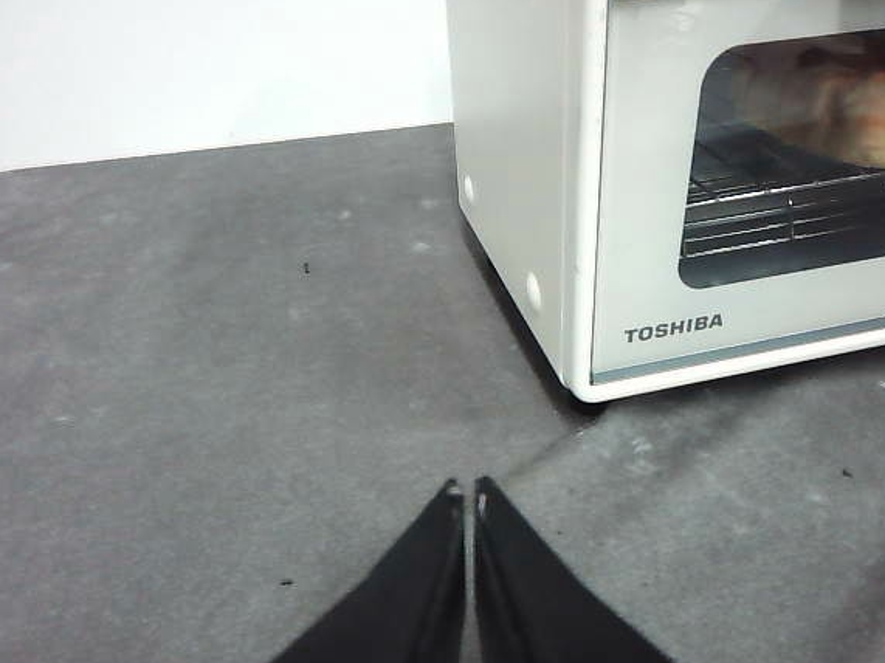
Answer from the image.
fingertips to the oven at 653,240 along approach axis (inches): 5
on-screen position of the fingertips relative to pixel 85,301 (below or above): below
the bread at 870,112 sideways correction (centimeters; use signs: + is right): 16
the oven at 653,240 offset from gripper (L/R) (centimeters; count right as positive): 7
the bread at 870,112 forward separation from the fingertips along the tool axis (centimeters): 19
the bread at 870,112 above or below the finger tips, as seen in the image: above
